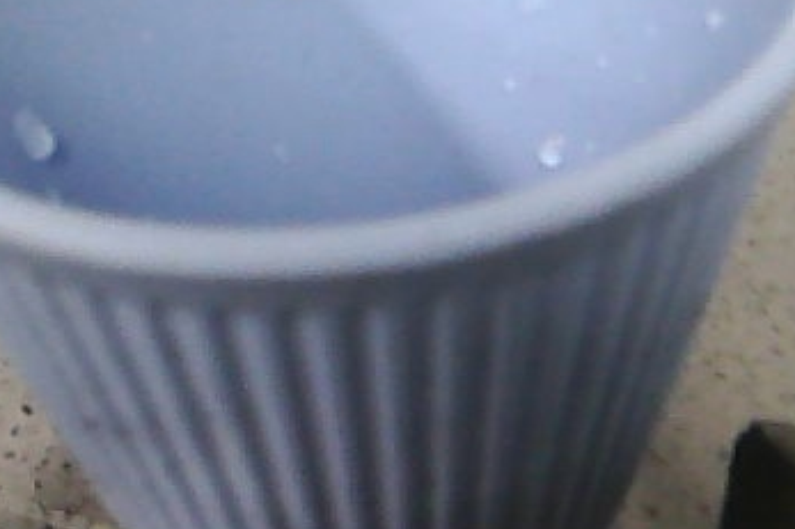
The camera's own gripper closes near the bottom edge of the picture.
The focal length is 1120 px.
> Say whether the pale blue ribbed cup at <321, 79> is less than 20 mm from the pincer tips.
no
